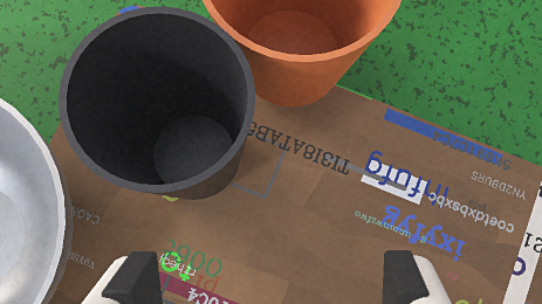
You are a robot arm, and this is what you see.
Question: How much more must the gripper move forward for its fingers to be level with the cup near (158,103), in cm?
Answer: 15.0 cm

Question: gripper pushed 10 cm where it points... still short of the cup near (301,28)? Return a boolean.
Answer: true

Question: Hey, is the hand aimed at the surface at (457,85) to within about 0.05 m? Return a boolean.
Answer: false

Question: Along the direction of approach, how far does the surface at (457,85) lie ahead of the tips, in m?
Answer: 0.202 m

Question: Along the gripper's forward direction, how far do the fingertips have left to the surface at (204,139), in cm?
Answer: 16.9 cm

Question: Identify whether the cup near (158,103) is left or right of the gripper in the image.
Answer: left

